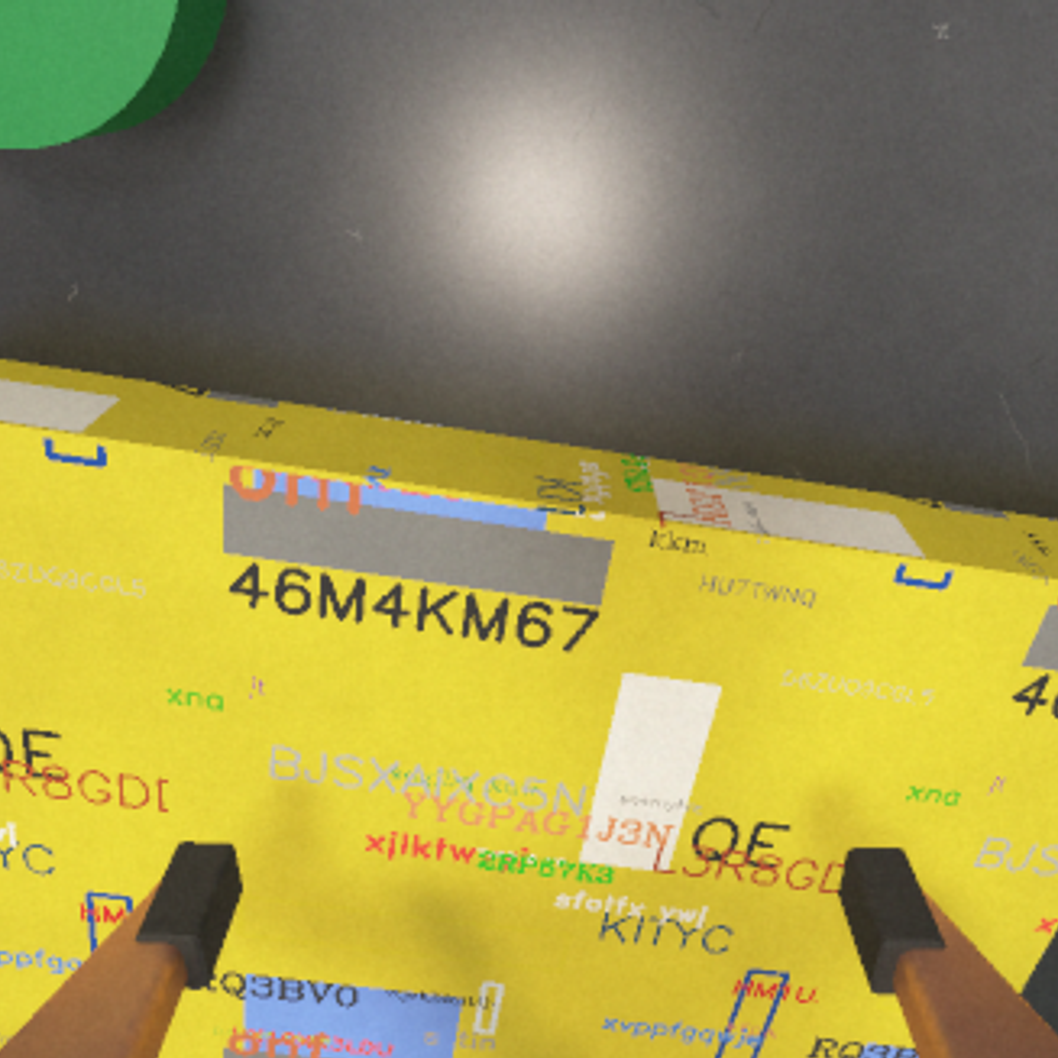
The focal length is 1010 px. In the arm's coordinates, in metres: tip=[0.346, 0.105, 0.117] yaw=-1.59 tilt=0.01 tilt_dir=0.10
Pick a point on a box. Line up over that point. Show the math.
Box: pixel (509, 755)
Going straight down, the gripper lands at: (541, 721)
Offset right in the image ≈ -0.005 m
Offset up in the image ≈ -0.007 m
Image right, in the arm's axes = (cos(yaw), sin(yaw)) = (cos(-1.59), sin(-1.59)) = (-0.019, -1.000)
Image up, in the arm's axes = (-sin(yaw), cos(yaw)) = (1.000, -0.019)
Move = offset right · image right + offset up · image up = -0.005 · (-0.019, -1.000) + (-0.007) · (1.000, -0.019) = (-0.007, 0.005) m
Goal = tip + move = (0.346, 0.105) + (-0.007, 0.005) = (0.339, 0.110) m
Length of the move = √((-0.007)² + 0.005²) = 0.009 m
Lined up before moving (within 0.02 m)? 0.009 < 0.02, so yes
